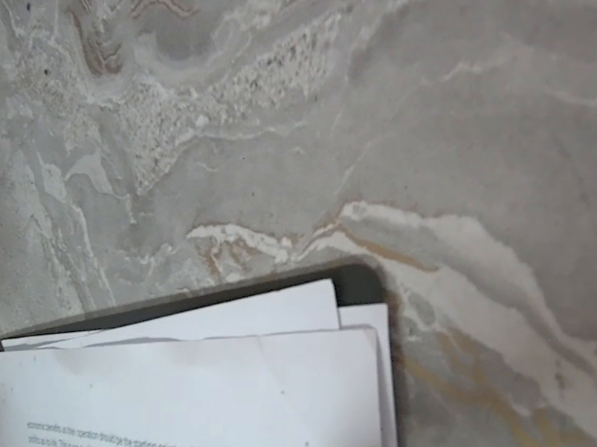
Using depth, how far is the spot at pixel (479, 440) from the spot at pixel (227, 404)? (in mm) 67 millimetres
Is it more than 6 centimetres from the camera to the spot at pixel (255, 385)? yes
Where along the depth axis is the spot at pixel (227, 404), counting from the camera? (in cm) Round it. 13 centimetres
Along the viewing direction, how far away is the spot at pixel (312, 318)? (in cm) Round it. 11 centimetres
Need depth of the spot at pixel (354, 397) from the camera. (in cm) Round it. 10 centimetres
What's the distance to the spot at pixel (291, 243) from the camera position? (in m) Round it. 0.12 metres
